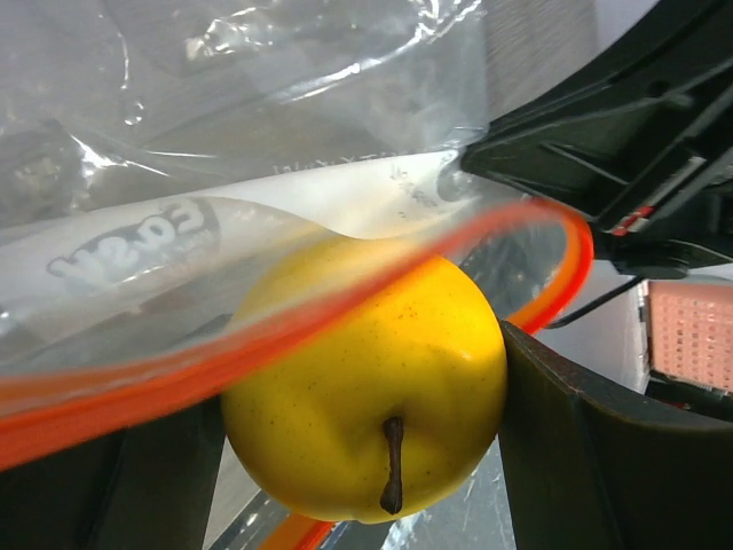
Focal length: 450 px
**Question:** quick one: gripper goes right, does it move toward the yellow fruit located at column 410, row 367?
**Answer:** Yes.

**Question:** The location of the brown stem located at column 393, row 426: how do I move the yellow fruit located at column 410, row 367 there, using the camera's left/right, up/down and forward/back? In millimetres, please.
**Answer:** Left: 4 mm, down: 12 mm, back: 1 mm.

